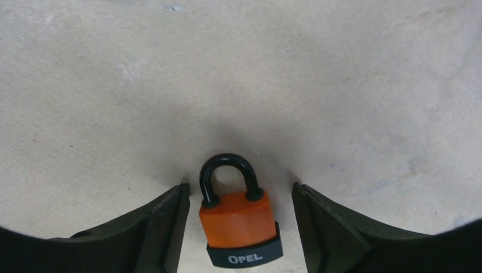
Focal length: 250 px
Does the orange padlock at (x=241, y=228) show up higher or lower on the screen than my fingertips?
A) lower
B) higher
A
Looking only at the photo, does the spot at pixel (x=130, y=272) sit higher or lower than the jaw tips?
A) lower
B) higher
A
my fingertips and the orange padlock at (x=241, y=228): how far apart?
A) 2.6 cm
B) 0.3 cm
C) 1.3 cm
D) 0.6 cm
A
